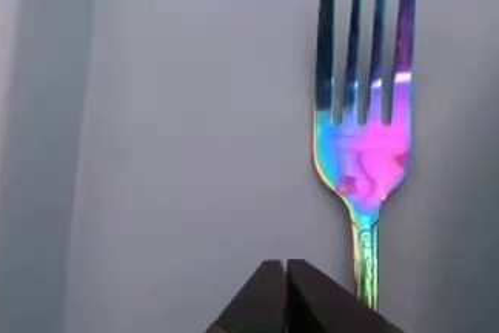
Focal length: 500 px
Input: Are the gripper and the fork located at column 362, row 145 aligned to within 0.017 m? Yes or no?
Output: no
Input: Suppose you drive the end effector forward by 0.041 m. Would you still come up short of the fork located at column 362, row 145? Yes or no?
Output: no
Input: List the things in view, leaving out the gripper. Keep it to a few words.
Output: A shiny, rainbow-coloured fork
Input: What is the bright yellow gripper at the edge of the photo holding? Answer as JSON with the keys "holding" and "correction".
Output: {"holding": null, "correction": "The gripper's tips are dark, not bright yellow, and nothing can be seen held in them."}
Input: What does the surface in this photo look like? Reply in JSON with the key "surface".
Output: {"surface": "plain, smooth and grey"}
